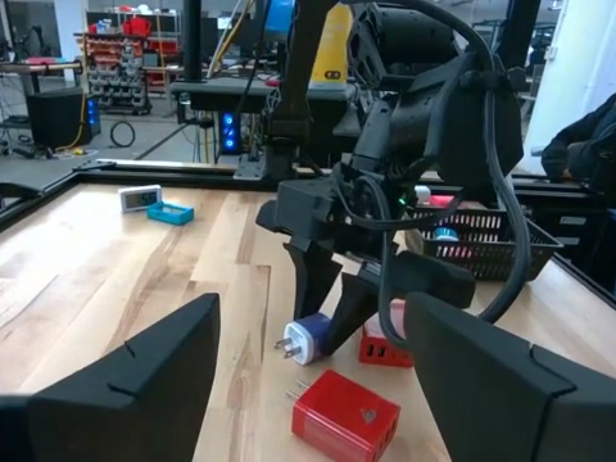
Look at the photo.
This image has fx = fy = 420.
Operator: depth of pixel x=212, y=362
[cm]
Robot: 9.4
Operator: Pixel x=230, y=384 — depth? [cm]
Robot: 29.2
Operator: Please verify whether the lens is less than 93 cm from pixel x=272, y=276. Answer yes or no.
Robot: Yes
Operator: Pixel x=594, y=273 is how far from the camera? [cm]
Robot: 80.4
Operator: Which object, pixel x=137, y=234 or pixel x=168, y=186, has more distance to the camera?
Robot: pixel x=168, y=186
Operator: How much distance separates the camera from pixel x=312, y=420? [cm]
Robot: 25.2
